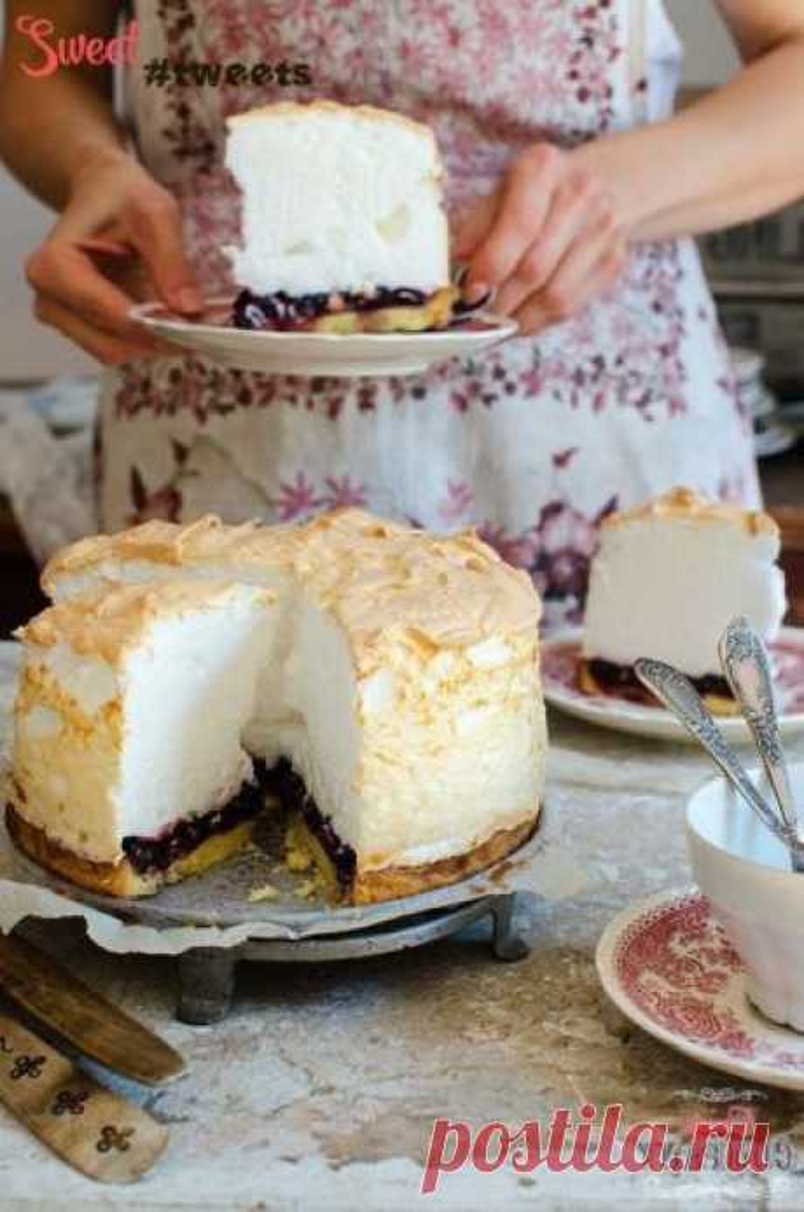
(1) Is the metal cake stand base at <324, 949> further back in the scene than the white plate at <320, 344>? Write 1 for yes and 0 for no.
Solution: 0
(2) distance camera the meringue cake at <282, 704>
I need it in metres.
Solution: 1.26
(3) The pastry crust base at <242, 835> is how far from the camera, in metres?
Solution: 1.25
